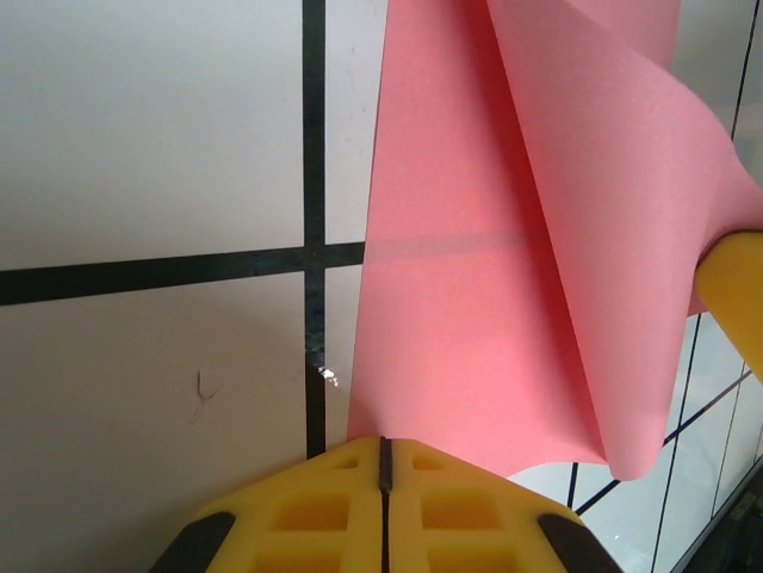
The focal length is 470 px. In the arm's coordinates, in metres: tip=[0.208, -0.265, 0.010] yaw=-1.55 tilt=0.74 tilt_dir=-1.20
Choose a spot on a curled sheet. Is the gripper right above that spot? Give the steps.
Curled sheet: at (554, 184)
Going straight down, the gripper lands at: (378, 456)
Offset right in the picture ≈ 0.029 m
Offset up in the picture ≈ 0.053 m
Picture right, in the arm's axes = (cos(yaw), sin(yaw)) = (cos(-1.55), sin(-1.55)) = (0.021, -1.000)
Picture up, in the arm's axes = (-sin(yaw), cos(yaw)) = (1.000, 0.021)
Move = offset right × picture right + offset up × picture up = 0.029 × (0.021, -1.000) + 0.053 × (1.000, 0.021) = (0.054, -0.028) m
Target = tip + move = (0.208, -0.265) + (0.054, -0.028) = (0.262, -0.293) m
Distance to move = √(0.054² + (-0.028)²) = 0.061 m
Lined up (within 0.02 m)? 0.061 ≥ 0.02, so no
